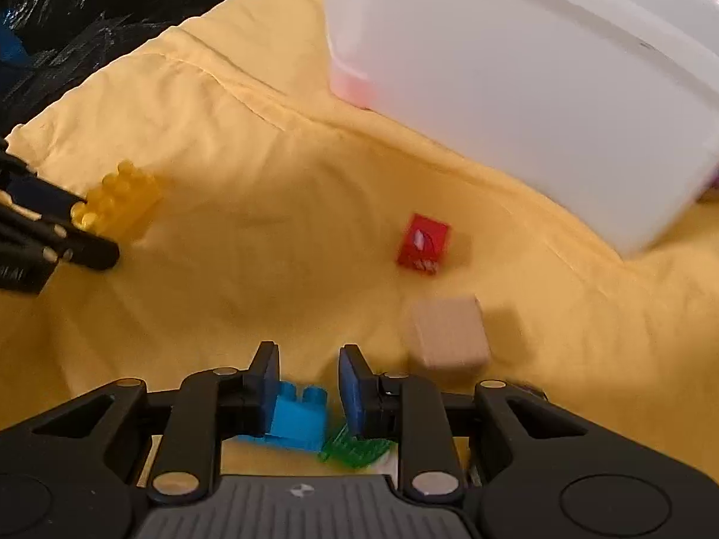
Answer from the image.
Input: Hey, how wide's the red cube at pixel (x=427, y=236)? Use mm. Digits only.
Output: 20
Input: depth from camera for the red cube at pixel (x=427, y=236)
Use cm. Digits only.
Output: 20.3
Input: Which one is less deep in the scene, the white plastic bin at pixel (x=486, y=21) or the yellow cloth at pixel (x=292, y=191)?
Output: white plastic bin
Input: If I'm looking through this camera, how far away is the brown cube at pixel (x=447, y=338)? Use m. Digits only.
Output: 0.164
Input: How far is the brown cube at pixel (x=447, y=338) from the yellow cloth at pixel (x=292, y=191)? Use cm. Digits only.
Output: 11.9
